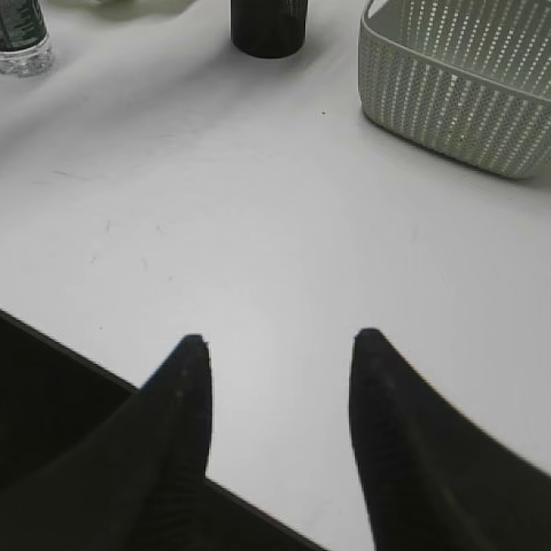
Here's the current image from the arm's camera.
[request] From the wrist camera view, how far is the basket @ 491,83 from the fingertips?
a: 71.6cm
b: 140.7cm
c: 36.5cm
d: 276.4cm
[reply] c
